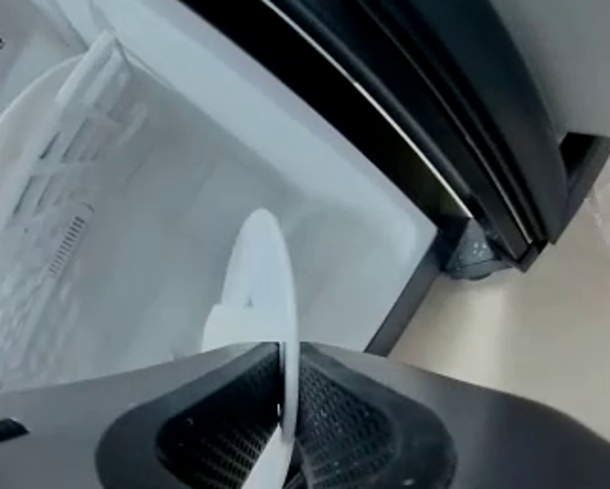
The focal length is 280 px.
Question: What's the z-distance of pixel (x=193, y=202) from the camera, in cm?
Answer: 27.7 centimeters

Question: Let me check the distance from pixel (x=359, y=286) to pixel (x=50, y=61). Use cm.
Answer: 32.7 centimeters

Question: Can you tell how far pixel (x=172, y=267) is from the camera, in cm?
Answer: 28.8 centimeters

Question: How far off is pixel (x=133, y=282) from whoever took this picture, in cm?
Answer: 27.5 centimeters

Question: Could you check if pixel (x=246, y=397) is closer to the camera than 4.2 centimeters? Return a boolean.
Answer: false

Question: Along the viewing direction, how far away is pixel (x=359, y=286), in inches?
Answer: 6.2 inches

